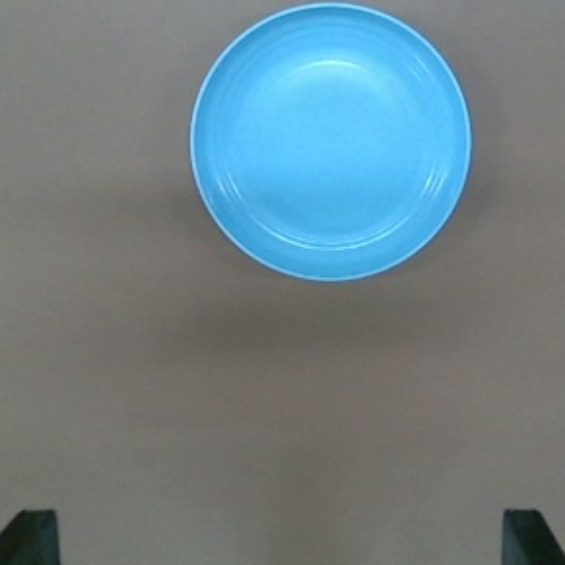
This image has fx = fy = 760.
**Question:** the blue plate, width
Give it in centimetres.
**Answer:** 19.6 cm

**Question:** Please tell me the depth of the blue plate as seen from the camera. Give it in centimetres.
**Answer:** 54.6 cm

